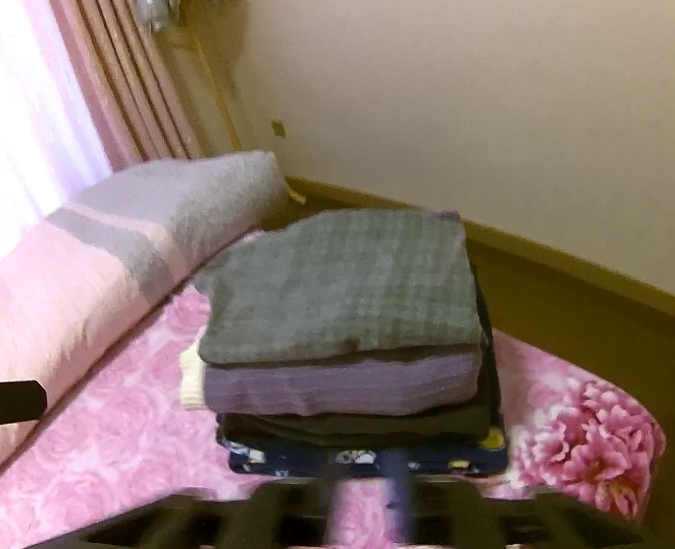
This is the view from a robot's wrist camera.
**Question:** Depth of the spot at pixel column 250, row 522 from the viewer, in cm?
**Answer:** 7.1

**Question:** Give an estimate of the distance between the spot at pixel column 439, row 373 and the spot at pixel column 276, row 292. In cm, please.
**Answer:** 17.9

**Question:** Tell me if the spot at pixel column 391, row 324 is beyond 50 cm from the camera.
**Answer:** nope

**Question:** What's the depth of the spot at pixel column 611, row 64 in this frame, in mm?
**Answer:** 926

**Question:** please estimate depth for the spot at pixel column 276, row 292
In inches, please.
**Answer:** 17.8

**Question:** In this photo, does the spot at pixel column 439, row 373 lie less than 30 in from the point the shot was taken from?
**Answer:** yep

